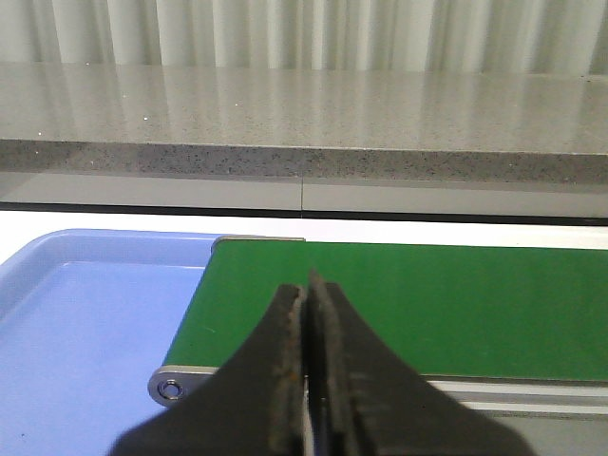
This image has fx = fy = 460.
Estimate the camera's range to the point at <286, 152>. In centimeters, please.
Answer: about 56.2cm
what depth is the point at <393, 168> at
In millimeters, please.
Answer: about 563mm
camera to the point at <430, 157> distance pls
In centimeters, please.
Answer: about 55.3cm
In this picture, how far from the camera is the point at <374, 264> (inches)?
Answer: about 14.5in
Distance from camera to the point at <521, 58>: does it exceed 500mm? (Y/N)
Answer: Y
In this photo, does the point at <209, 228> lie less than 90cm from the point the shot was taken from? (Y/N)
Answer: Y
